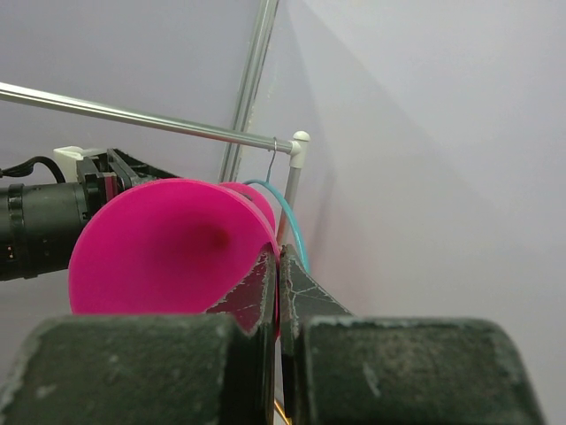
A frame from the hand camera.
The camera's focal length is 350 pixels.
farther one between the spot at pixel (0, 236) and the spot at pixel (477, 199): The spot at pixel (477, 199).
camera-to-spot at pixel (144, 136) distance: 27.9 inches.
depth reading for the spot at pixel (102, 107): 16.9 inches.
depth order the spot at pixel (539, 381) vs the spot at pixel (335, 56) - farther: The spot at pixel (335, 56).
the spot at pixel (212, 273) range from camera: 6.9 inches.
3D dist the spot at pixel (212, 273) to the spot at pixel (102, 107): 14.1 inches.
